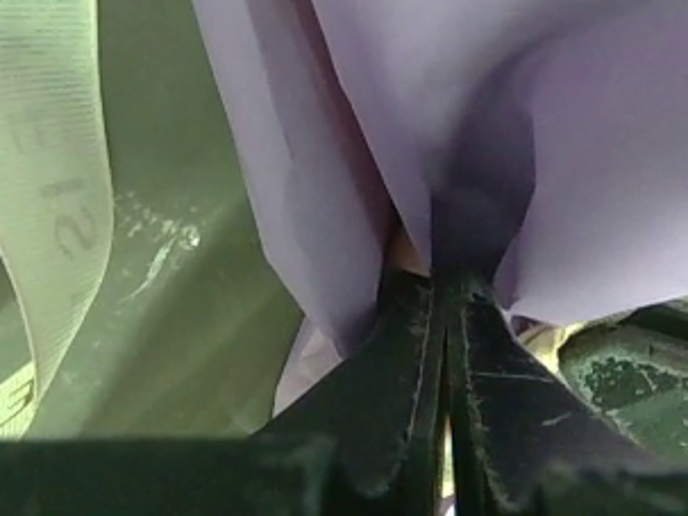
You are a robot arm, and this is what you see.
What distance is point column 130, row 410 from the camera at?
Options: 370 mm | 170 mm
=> 170 mm
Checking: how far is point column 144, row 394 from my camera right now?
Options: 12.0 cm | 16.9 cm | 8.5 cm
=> 16.9 cm
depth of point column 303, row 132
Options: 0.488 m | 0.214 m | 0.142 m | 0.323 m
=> 0.142 m
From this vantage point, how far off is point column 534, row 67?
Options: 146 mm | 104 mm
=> 146 mm
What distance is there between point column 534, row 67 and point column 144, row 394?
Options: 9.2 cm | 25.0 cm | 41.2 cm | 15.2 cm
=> 9.2 cm
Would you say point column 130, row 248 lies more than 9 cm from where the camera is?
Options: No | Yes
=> Yes
